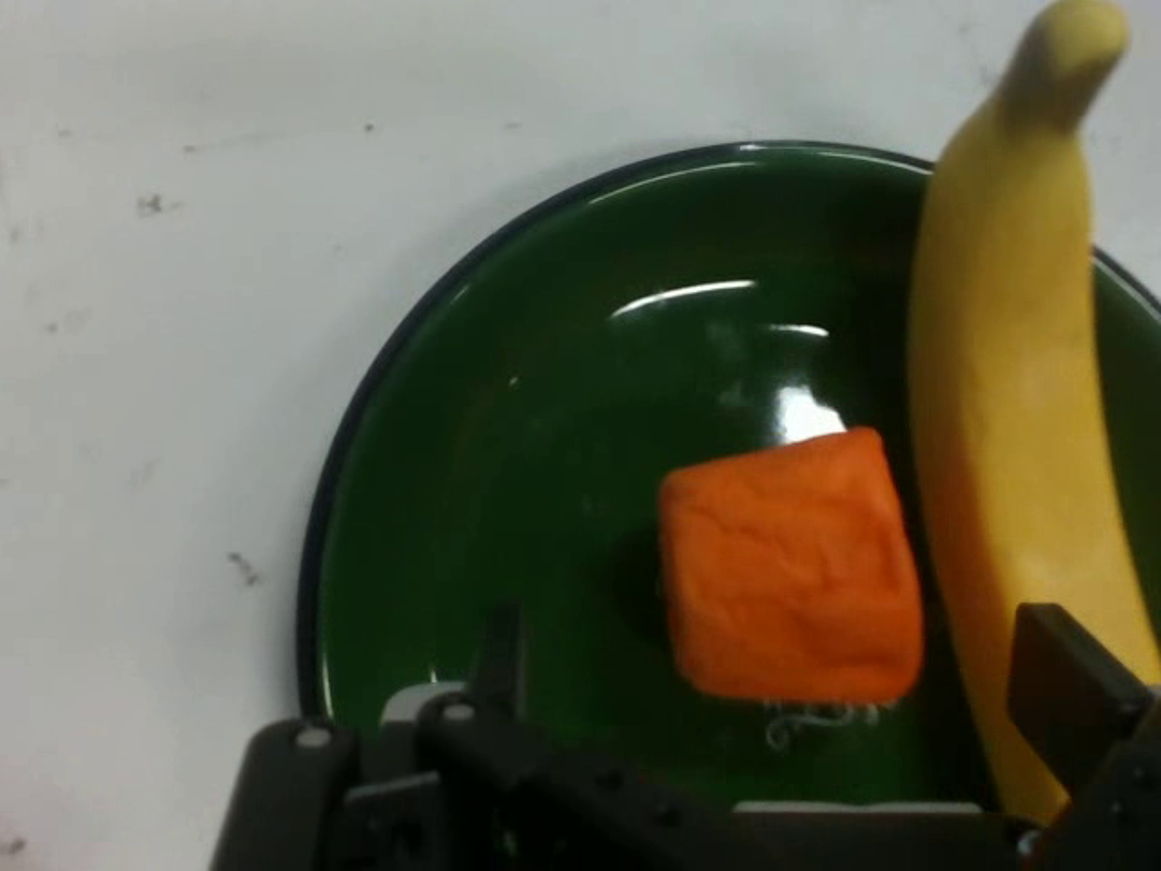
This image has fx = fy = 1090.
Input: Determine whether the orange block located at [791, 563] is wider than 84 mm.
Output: No.
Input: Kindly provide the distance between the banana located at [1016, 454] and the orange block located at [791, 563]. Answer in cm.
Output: 6.0 cm.
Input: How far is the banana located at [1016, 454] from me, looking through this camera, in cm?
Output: 23.7 cm.
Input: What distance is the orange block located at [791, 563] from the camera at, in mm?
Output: 216 mm.
